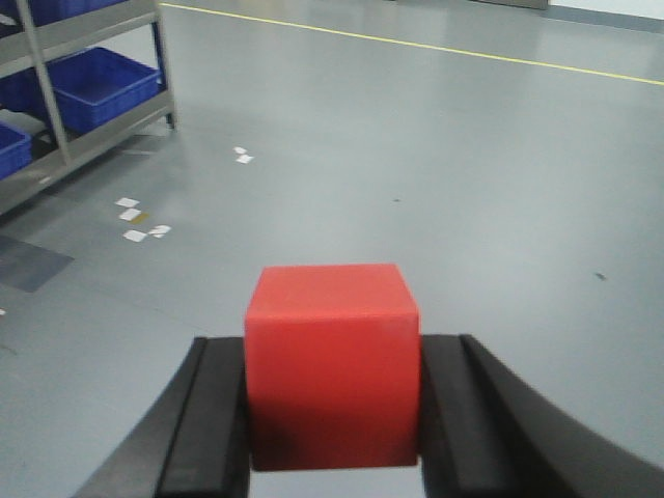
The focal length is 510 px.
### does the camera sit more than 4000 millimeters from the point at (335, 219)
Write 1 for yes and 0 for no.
0

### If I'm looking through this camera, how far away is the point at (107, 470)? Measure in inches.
It's roughly 3 inches from the lens.

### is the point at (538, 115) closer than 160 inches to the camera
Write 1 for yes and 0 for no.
1

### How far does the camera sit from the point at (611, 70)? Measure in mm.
3374 millimeters from the camera.

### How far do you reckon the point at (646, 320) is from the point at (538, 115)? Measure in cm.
That's roughly 147 centimeters.

